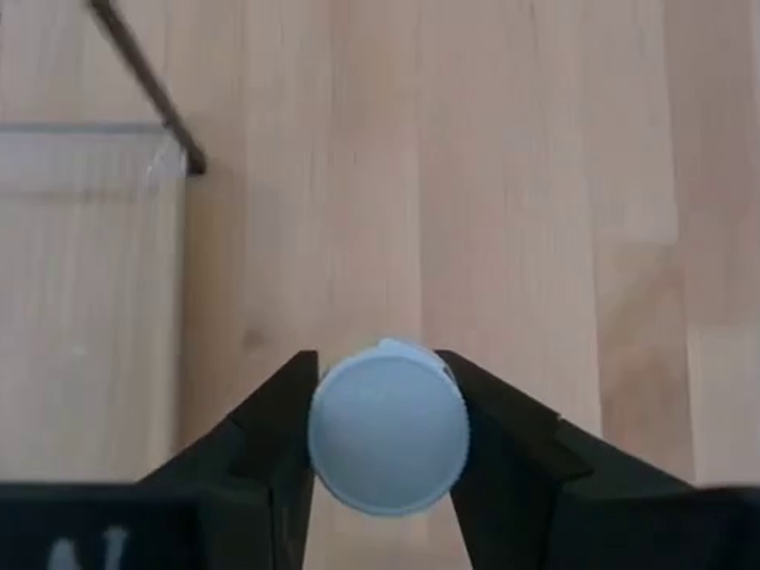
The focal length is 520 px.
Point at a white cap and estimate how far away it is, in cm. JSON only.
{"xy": [390, 418], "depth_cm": 8.2}
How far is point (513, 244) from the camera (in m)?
0.278
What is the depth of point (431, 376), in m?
0.082
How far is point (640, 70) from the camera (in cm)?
28.5
